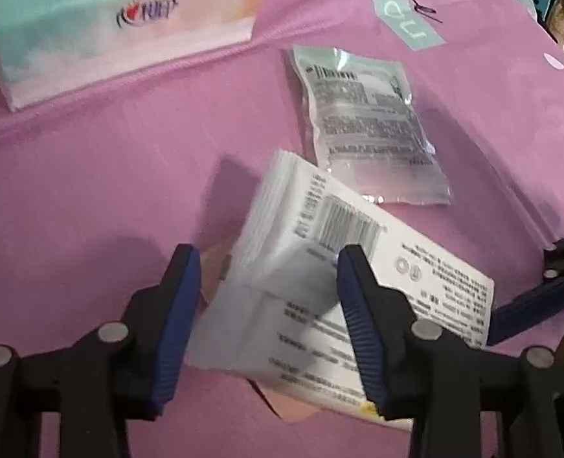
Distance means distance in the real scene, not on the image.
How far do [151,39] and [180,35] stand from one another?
0.01 m

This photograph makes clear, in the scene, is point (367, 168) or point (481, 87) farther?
point (481, 87)

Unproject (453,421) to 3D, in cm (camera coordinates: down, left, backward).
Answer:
(3.4, -2.9, -5.9)

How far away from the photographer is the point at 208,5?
150mm

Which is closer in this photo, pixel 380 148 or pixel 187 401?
pixel 187 401

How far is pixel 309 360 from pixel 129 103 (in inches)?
5.04

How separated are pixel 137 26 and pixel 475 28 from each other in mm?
301

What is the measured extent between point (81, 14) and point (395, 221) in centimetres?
14.1

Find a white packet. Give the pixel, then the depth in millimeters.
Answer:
[316,229], 134 millimeters

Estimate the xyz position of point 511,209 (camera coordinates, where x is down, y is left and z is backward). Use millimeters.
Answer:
(-6, -140, -214)

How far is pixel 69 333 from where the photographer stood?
12.0 cm

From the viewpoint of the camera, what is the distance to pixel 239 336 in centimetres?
11.5

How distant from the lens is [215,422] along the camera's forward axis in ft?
0.41

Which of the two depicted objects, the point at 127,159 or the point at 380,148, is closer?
the point at 127,159

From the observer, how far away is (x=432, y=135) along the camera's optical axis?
0.21 meters

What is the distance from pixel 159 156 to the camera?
0.16 meters

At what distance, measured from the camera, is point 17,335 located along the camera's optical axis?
11.3cm

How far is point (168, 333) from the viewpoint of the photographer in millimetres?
85

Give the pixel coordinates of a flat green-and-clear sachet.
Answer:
(368,132)

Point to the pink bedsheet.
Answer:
(37,164)
